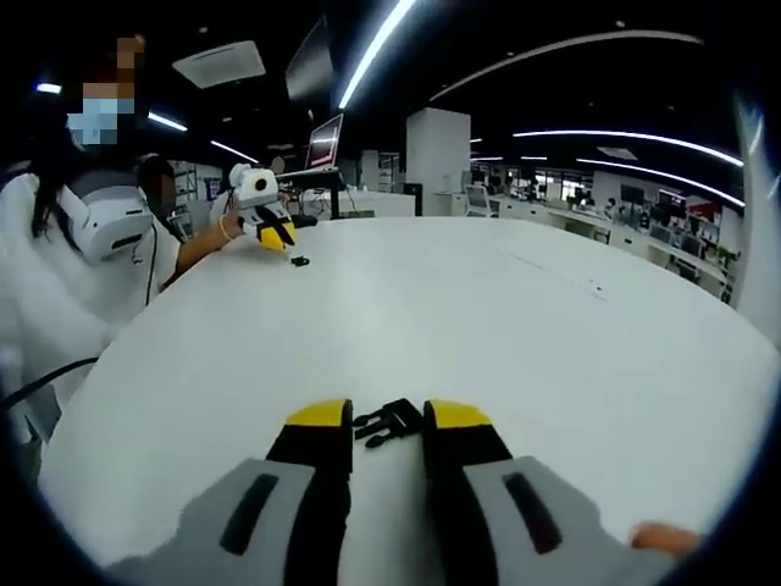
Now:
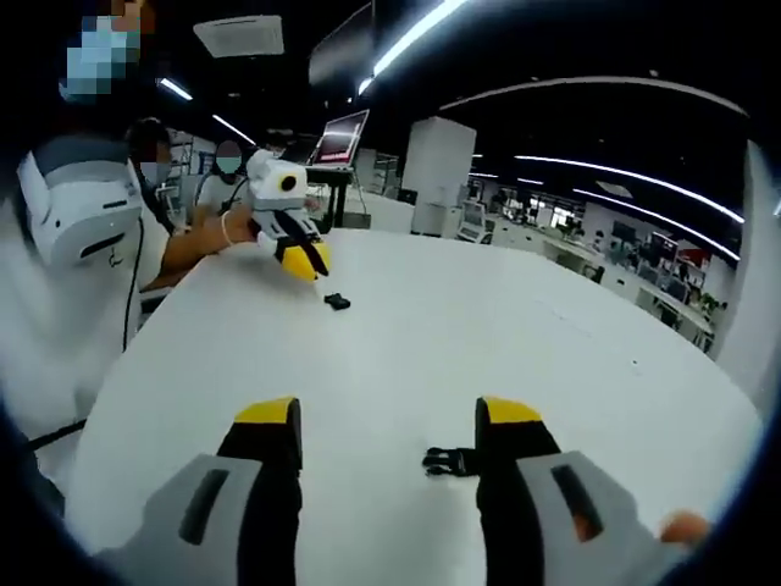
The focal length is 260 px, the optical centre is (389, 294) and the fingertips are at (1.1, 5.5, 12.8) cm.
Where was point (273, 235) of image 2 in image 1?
[253, 223]
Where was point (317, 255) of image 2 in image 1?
[285, 231]
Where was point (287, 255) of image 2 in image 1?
[263, 235]
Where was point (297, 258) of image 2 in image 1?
[270, 235]
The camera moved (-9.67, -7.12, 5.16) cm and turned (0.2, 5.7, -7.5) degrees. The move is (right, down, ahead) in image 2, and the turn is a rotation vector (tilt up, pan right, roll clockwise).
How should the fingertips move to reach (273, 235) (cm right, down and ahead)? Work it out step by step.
Same point in image 1: (253, 223)
Lens distortion: too large to triangulate
Depth by eye ≈ 29.8 cm
Right of the camera ≈ -14.6 cm
Down from the camera ≈ -7.5 cm
Offset = (right, down, depth) - fingertips = (-14.6, -7.5, 29.8) - (1.1, 5.5, 12.8) = (-15.7, -13.0, 17.0) cm
Between the fingers? no
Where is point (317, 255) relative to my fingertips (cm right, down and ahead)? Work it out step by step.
Same point in image 1: (285, 231)
Lens distortion: too large to triangulate
Depth by eye ≈ 30.7 cm
Right of the camera ≈ -8.8 cm
Down from the camera ≈ -4.8 cm
Offset = (right, down, depth) - fingertips = (-8.8, -4.8, 30.7) - (1.1, 5.5, 12.8) = (-9.9, -10.3, 17.9) cm
Between the fingers? no
